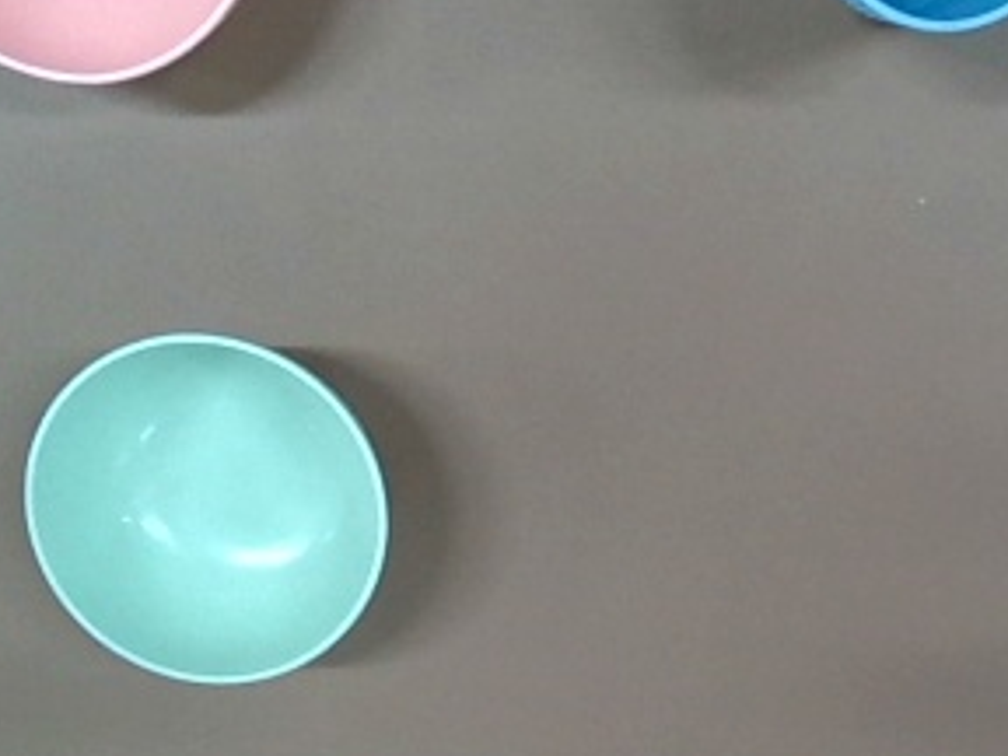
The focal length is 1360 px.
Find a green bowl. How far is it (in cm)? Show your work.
Location: (208, 519)
Endpoints: (76, 378), (335, 638)
Apparent size = √((335 − 76)² + (638 − 378)²) = 367 px
True size ≈ 12.5 cm
Depth = focal length × true size / apparent size = 1360 × 12.5 / 367 = 46.3 cm
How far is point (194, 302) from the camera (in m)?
0.47
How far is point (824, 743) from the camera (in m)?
0.52
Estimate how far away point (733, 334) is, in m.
0.48
